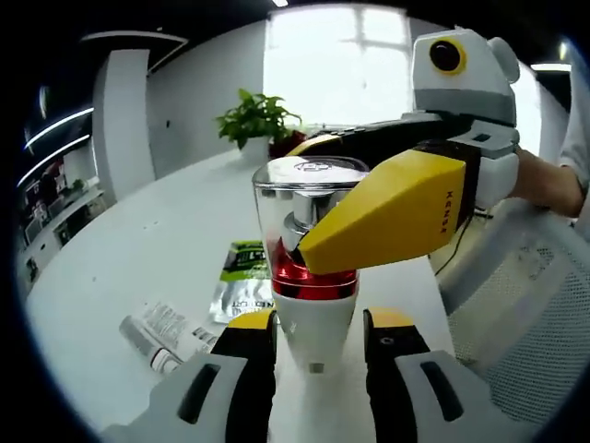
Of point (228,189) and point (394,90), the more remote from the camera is point (394,90).
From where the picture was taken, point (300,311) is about 7.6 cm away.
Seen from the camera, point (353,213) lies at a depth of 4.3 cm.
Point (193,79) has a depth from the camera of 165.4 cm.
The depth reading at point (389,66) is 151.3 cm.
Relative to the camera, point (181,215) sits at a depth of 40.1 cm.
